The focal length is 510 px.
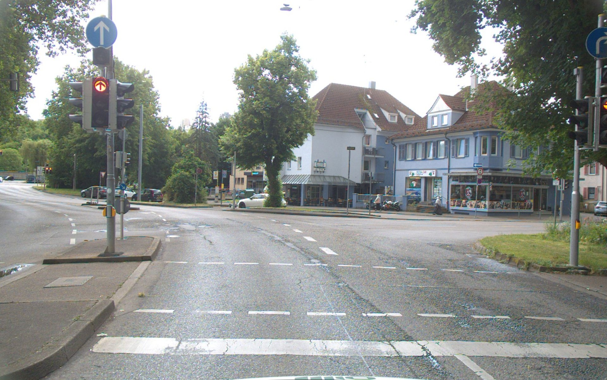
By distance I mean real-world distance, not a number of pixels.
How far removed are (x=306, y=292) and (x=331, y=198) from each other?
47.7 metres

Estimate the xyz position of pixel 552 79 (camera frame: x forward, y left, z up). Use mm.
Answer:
(14449, -6903, 2885)

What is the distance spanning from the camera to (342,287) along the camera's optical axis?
7998 mm

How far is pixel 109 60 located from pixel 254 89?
27981 mm

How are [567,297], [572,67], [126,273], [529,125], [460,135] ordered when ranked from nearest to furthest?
1. [567,297]
2. [126,273]
3. [572,67]
4. [529,125]
5. [460,135]

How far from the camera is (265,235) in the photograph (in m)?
16.7

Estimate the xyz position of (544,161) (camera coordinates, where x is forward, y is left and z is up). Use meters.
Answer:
(14.37, -6.64, 0.69)

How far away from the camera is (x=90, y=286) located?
298 inches

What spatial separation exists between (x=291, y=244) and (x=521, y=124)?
23.9 ft

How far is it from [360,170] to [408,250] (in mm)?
44925

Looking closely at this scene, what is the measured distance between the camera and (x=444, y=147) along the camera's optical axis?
48.6 metres

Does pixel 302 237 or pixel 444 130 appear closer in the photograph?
pixel 302 237

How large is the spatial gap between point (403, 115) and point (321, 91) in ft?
34.8

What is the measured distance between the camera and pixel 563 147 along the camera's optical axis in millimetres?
14573

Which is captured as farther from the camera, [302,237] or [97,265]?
[302,237]

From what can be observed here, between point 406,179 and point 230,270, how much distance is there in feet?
149

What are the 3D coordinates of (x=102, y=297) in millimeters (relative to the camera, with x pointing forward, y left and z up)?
(6830, 2754, -1403)

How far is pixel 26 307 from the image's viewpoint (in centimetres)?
571

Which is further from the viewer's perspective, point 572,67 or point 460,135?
point 460,135

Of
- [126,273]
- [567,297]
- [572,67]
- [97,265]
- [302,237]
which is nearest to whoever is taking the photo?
[567,297]

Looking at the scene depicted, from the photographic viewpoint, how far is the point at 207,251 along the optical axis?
12.1m

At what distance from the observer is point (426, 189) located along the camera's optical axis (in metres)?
50.8

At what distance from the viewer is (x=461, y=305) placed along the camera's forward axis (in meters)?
6.94
